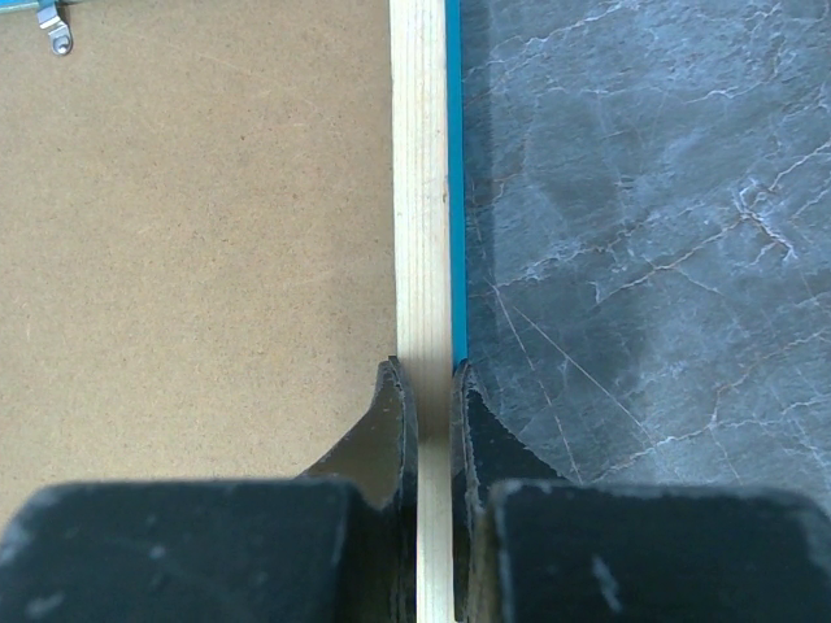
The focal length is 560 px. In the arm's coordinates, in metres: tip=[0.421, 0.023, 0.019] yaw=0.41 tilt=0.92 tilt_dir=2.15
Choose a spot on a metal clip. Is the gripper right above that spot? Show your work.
Metal clip: pixel (64, 35)
Where the gripper would land: (446, 373)
Offset right in the image ≈ -0.124 m
Offset up in the image ≈ 0.106 m
Image right, in the arm's axes = (cos(yaw), sin(yaw)) = (cos(0.41), sin(0.41)) = (0.917, 0.399)
Image up, in the arm's axes = (-sin(yaw), cos(yaw)) = (-0.399, 0.917)
Move = offset right * image right + offset up * image up = -0.124 * (0.917, 0.399) + 0.106 * (-0.399, 0.917) = (-0.156, 0.048) m
Target = tip + move = (0.421, 0.023) + (-0.156, 0.048) = (0.265, 0.071) m
Length of the move = sqrt((-0.156)^2 + 0.048^2) = 0.163 m
Lined up (within 0.02 m)? 0.163 >= 0.02, so no
